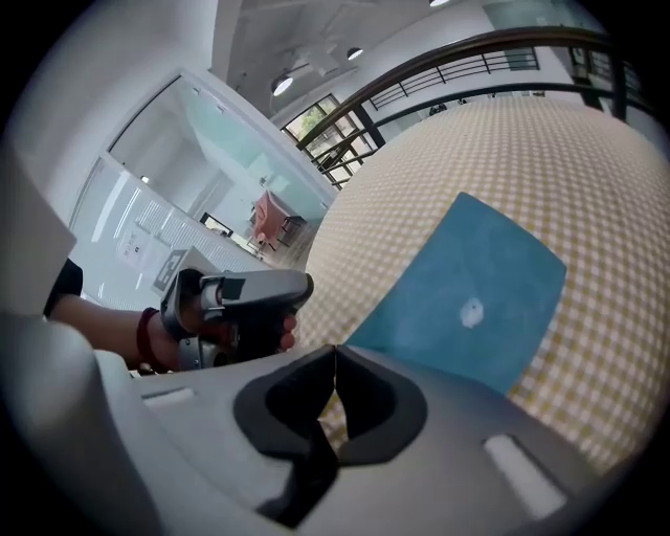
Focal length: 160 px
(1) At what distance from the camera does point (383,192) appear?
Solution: Close to 40.7 centimetres.
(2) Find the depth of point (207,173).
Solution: About 336.4 centimetres from the camera.
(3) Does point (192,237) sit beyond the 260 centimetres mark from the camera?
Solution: nope
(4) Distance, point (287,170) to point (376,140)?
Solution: 117.0 centimetres or so.
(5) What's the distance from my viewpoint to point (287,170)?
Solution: It's 180.0 centimetres away.
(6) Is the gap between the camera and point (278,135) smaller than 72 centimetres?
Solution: nope
